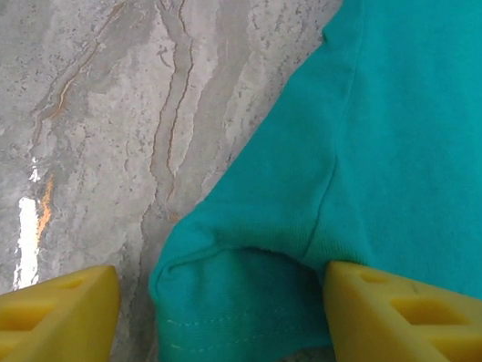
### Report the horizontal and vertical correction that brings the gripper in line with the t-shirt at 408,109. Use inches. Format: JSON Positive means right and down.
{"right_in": 2.5, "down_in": -1.2}

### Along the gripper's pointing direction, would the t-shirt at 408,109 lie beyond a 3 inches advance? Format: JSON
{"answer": false}

